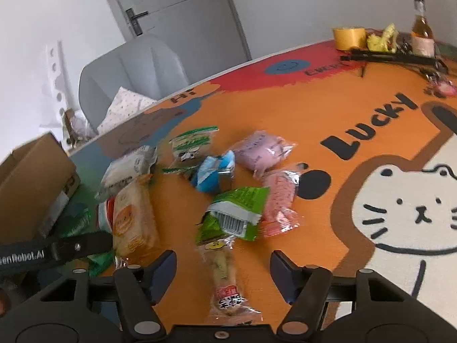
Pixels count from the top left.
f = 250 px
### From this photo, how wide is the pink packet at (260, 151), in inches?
1.7 inches wide.

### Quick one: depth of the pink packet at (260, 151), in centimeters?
Somewhere near 22.2 centimeters.

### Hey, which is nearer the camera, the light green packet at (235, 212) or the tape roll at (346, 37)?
Should be the light green packet.

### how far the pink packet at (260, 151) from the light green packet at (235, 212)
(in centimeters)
It's about 7.3 centimeters.

